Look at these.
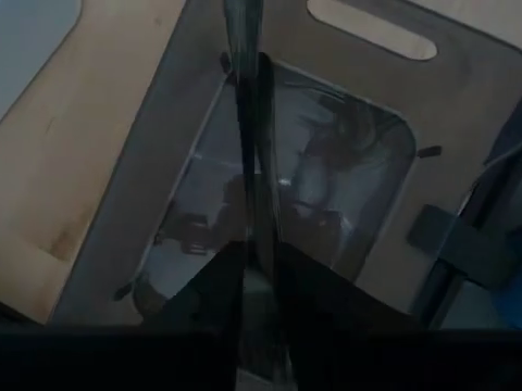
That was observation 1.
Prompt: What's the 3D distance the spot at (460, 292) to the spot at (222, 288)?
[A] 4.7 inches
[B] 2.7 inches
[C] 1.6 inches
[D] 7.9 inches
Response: D

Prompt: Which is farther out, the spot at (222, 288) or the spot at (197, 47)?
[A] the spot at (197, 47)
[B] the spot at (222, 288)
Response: A

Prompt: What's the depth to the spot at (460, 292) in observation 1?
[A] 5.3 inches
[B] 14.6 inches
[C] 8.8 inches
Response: C

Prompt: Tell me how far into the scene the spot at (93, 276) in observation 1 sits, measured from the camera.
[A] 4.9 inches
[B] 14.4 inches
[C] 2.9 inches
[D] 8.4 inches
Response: D

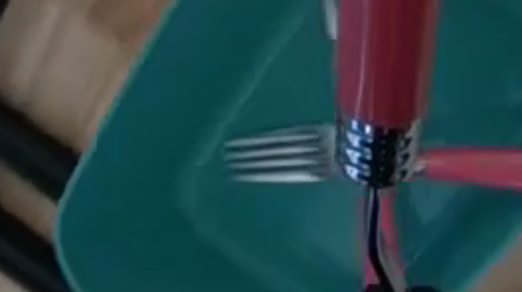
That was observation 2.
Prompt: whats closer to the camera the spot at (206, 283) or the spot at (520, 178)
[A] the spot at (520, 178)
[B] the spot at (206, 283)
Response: A

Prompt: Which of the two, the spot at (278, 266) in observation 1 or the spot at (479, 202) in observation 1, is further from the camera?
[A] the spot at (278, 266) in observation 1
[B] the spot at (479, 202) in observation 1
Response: B

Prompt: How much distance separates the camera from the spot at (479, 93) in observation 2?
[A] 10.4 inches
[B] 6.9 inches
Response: A

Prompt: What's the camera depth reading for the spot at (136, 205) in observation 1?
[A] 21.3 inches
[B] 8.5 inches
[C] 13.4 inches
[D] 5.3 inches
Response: B

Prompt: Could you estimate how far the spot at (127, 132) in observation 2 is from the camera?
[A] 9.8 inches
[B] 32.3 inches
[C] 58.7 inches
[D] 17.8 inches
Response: A

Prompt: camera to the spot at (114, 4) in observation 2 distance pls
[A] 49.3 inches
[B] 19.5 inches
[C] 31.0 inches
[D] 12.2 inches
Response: D

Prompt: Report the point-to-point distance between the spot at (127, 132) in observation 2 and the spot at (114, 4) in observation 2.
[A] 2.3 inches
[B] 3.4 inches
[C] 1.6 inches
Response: B

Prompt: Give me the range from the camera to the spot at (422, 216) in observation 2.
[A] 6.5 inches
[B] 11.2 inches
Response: B

